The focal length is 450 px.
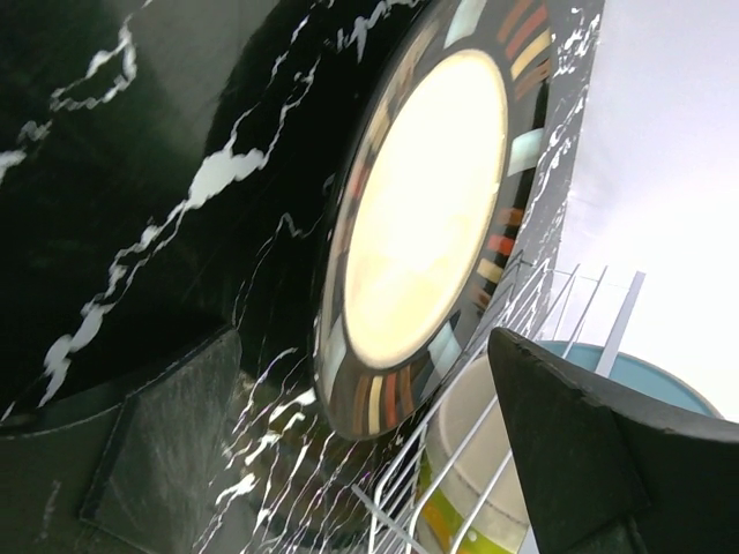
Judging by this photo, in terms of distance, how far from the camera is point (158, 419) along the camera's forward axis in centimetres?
9.0

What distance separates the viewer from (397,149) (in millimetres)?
175

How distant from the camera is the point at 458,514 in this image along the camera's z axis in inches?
11.34

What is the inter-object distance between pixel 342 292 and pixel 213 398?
6.4 cm

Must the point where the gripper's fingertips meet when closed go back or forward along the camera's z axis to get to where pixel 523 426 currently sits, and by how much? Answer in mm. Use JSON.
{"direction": "back", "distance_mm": 33}

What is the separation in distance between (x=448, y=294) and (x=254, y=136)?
0.592 ft

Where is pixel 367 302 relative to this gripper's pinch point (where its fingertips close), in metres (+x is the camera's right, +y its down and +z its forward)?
(0.000, -0.010, 0.054)

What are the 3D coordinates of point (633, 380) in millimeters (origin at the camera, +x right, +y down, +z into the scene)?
(201, 76, 342)

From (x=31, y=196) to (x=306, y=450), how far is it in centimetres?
17.7

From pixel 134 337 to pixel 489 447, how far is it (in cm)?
24.7

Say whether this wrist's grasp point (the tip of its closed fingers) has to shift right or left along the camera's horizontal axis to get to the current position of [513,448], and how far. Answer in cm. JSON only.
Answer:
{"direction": "right", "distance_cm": 4.2}

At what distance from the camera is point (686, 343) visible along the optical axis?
67.9cm

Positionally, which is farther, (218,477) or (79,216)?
(218,477)

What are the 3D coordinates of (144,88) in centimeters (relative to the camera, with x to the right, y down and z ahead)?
(-5.1, -4.4, 10.1)

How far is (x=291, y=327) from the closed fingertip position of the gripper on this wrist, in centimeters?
4.3

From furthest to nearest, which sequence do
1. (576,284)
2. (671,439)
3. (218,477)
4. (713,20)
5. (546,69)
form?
1. (576,284)
2. (713,20)
3. (546,69)
4. (218,477)
5. (671,439)

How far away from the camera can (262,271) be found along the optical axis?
155mm

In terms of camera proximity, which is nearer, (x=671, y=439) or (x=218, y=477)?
(x=671, y=439)

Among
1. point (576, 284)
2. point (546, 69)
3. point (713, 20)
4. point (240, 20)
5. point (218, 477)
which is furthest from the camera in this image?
point (576, 284)

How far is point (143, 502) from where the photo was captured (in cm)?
8.4

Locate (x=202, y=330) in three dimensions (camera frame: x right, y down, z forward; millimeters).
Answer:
(-53, 16, 141)

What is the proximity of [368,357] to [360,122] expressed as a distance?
0.399 ft

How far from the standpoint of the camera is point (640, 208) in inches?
21.50

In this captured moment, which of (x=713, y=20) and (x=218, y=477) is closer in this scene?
(x=218, y=477)

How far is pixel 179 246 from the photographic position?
0.123m

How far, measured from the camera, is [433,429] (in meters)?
0.326

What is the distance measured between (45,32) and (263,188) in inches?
2.62
